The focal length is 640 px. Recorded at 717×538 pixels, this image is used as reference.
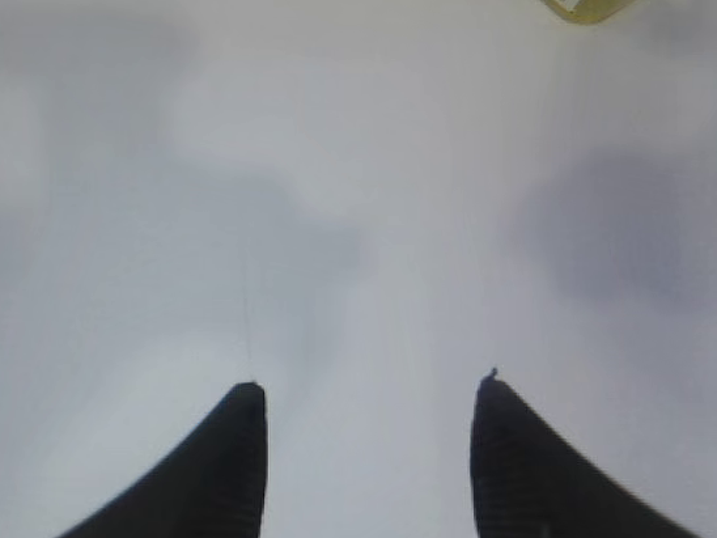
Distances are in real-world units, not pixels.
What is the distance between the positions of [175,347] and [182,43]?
0.441 ft

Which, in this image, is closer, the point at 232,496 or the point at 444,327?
the point at 232,496

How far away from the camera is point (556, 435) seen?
0.323ft

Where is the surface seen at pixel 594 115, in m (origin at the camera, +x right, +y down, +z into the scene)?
(0.104, -0.068, 0.285)

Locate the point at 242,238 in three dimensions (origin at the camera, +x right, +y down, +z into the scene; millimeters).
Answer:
(-51, -13, 281)

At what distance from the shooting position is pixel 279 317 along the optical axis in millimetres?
278

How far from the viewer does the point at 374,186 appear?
28.2 cm

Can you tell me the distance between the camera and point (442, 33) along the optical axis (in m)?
0.29

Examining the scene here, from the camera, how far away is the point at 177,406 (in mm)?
276

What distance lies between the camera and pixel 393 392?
0.906 ft

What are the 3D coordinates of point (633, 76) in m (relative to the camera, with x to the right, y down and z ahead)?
(0.122, -0.085, 0.286)

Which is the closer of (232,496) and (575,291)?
(232,496)

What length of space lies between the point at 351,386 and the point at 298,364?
24mm

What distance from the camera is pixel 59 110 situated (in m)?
0.28

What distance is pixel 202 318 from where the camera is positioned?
10.95 inches

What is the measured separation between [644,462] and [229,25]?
0.854 feet

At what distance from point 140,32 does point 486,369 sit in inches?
8.38

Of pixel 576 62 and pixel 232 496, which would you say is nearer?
pixel 232 496

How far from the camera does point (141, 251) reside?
0.28 meters

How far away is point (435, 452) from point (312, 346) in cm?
6.9

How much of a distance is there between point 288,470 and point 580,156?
18.5cm
